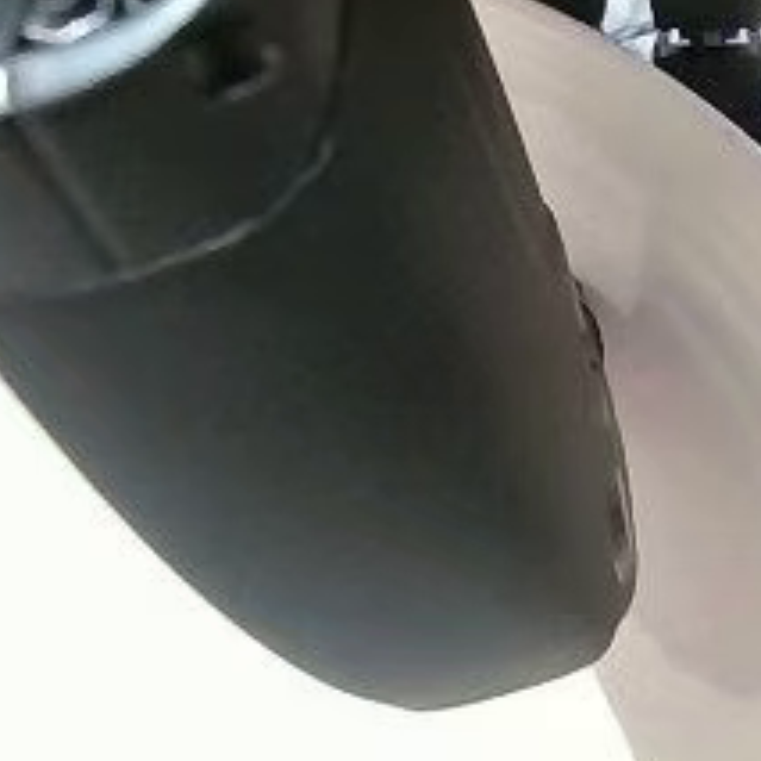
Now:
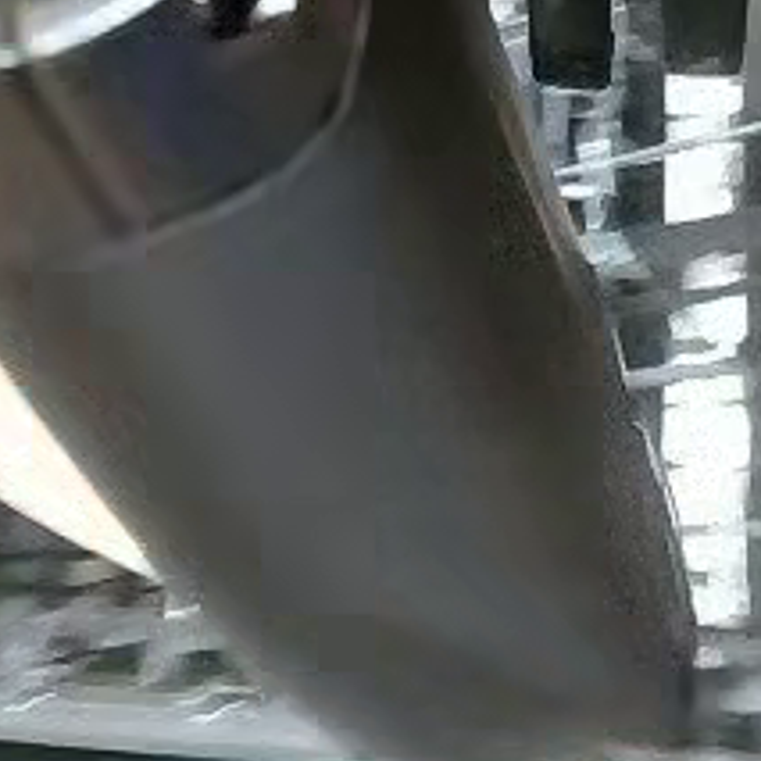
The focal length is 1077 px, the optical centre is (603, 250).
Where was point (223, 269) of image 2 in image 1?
on the gripper
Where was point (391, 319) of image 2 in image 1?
on the gripper
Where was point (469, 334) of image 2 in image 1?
on the gripper
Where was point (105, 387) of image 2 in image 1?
on the gripper
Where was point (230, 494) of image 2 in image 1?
on the gripper
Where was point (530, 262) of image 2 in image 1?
on the gripper
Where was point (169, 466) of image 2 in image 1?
on the gripper
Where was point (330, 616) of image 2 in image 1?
on the gripper
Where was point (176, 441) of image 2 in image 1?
on the gripper
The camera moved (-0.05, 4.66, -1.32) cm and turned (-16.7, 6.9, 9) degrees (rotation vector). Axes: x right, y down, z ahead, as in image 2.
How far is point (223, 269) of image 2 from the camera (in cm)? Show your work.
Match in image 1: it moves with the camera, so can't triangulate
Depth ≈ 5.5 cm
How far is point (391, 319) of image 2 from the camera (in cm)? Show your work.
Match in image 1: it moves with the camera, so can't triangulate
Depth ≈ 6.1 cm
